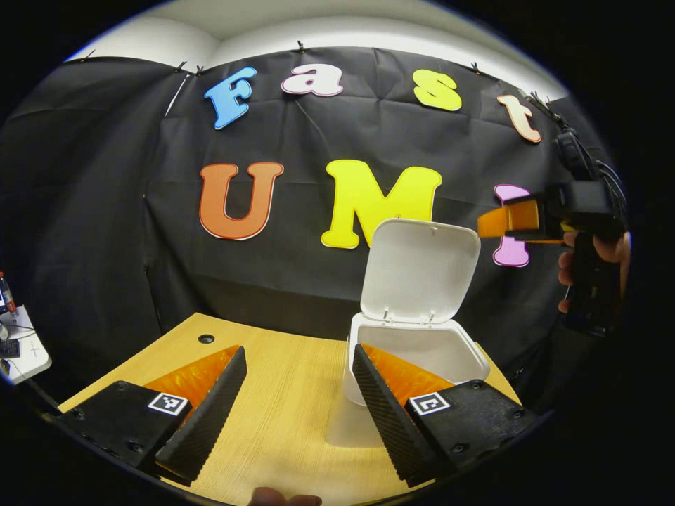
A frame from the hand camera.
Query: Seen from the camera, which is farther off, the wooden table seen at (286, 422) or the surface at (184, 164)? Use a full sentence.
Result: Of the two, the wooden table seen at (286, 422) and the surface at (184, 164), the farther is the surface at (184, 164).
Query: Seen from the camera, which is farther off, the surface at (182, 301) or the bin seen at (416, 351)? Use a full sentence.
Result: Of the two, the surface at (182, 301) and the bin seen at (416, 351), the farther is the surface at (182, 301).
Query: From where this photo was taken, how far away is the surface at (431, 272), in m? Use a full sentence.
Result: The distance between the lens and the surface at (431, 272) is 0.335 m.
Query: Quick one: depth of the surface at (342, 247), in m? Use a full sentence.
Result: The z-distance from the camera to the surface at (342, 247) is 0.669 m.
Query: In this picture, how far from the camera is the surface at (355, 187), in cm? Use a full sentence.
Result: The surface at (355, 187) sits 64.7 cm from the camera.
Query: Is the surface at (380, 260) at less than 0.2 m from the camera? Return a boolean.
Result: false
